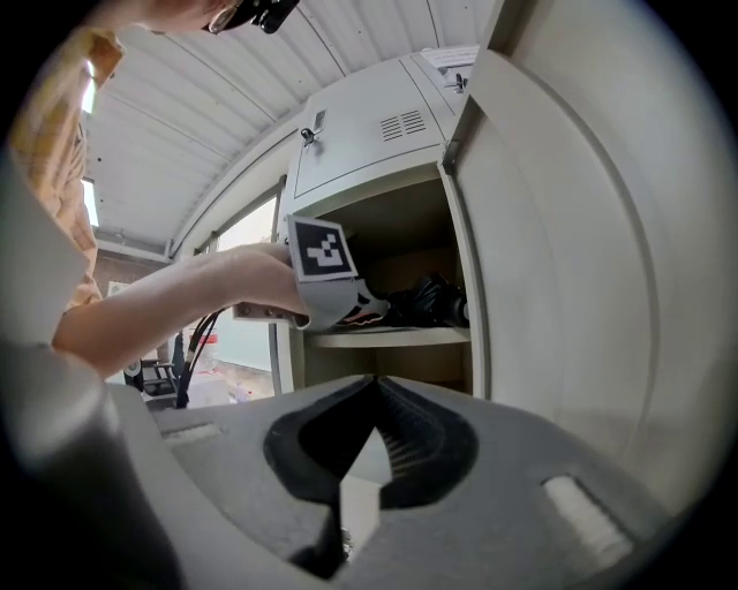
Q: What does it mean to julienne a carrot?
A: Cut it into thin matchstick strips
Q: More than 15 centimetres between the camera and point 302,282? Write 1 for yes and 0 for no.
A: 0
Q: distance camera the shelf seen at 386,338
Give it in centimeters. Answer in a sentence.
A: In this image, the depth of the shelf seen at 386,338 is roughly 24.3 centimetres.
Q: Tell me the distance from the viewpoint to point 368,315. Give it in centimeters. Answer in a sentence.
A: From the viewpoint of this photo, point 368,315 is 20.1 centimetres away.
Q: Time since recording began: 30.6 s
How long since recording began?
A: 30.6 seconds
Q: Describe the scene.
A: A fisheye view shows a pale metal locker with one door open and dark items on a shelf inside. A person in a yellow plaid top reaches toward it with a device bearing a square marker. A gray gripper with black fingers fills the foreground, under a ribbed white ceiling.
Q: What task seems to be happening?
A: Someone seems to be using a hand-held gripper to place or pick up something in an open locker.
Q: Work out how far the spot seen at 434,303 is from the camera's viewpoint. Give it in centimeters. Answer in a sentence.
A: The camera depth at the spot seen at 434,303 is 22.8 centimetres.
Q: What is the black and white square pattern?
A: It is a fiducial marker, like those used for tracking, on a device held at the person's hand.
